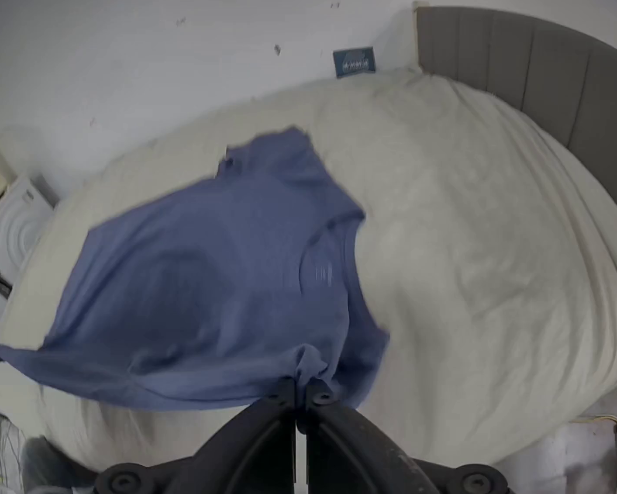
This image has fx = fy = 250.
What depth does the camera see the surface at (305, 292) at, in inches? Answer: Somewhere near 10.6 inches.
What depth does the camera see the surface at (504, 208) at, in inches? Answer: Somewhere near 11.0 inches.
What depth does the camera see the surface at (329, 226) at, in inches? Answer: Somewhere near 12.7 inches.
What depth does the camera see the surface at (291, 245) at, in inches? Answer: Somewhere near 12.3 inches.
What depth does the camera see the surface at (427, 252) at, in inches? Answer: Somewhere near 10.7 inches.
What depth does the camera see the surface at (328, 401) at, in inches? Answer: Somewhere near 3.1 inches.
